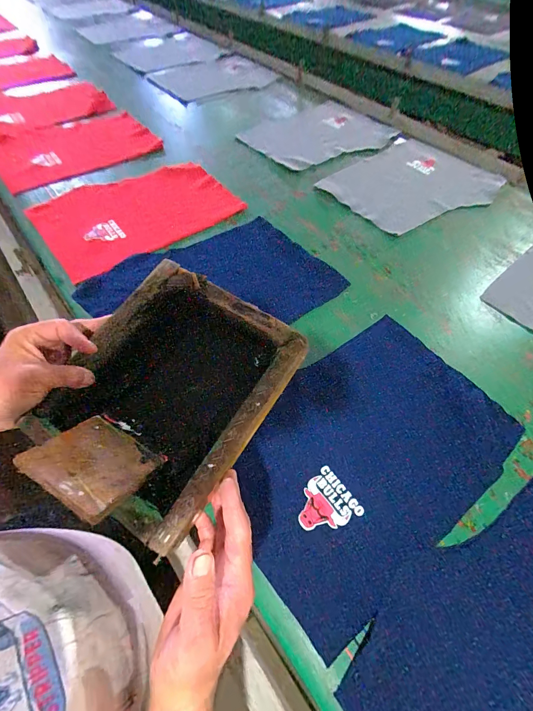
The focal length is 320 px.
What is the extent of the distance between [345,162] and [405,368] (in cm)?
71.3

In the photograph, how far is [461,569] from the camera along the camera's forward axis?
438 mm

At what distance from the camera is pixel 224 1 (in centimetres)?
160.8

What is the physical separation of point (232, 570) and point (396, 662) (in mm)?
276

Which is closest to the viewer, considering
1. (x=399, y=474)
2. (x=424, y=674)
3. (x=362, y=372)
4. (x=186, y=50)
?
(x=424, y=674)

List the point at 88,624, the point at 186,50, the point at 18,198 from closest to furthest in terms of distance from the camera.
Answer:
the point at 88,624
the point at 18,198
the point at 186,50

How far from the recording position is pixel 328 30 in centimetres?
149.0

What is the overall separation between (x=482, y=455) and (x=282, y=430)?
32.2 centimetres

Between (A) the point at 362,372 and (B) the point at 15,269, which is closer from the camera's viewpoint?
(A) the point at 362,372

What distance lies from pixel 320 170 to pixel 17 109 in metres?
1.02

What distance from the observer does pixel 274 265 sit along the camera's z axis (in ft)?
2.47

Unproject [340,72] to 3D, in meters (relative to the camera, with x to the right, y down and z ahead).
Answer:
(0.305, -1.163, 1.330)

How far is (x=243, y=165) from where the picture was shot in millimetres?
1060

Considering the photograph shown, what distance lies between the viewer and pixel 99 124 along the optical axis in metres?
1.07

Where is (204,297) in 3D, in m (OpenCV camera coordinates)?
(-0.078, -0.073, 0.409)

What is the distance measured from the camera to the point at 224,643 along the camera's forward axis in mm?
250

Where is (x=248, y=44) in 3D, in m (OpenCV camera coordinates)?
(-0.074, -1.295, 1.349)

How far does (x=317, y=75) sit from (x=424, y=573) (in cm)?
167.8

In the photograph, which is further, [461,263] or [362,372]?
[461,263]

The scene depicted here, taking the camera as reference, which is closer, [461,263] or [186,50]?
[461,263]

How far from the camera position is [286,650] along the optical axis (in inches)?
15.55

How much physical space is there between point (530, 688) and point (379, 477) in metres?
0.27

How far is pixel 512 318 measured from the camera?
0.67 meters
